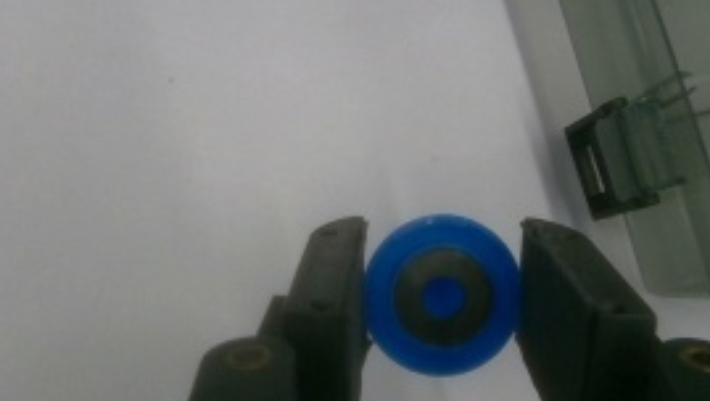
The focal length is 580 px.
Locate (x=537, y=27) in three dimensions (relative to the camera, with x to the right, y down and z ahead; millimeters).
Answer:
(52, -49, 163)

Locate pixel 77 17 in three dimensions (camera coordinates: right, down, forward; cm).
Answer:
(-7.1, -4.7, 15.4)

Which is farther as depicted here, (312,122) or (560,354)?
(312,122)

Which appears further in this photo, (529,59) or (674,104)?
(529,59)

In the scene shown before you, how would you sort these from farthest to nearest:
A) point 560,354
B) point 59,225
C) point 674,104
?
point 59,225 > point 674,104 > point 560,354

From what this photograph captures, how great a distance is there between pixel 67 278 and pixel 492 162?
113 mm

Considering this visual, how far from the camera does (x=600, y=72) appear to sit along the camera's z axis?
0.147 meters

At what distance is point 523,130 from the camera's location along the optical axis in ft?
0.520

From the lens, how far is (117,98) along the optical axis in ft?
0.499

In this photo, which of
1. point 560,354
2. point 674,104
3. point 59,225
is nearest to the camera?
point 560,354

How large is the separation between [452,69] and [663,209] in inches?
2.60

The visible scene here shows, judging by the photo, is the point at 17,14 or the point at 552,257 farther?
the point at 17,14

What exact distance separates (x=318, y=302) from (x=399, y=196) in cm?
8.6

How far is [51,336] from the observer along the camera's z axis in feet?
0.469

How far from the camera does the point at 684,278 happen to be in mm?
131

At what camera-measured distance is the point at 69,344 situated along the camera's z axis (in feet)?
0.469

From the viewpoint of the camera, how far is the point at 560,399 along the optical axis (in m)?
0.073

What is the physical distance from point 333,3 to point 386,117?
0.035 meters

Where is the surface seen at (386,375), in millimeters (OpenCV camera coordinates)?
(8, 46, 147)

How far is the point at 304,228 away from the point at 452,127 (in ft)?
0.160

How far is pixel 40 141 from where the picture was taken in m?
0.149

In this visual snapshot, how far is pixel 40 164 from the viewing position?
148 mm

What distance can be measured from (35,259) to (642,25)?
153mm
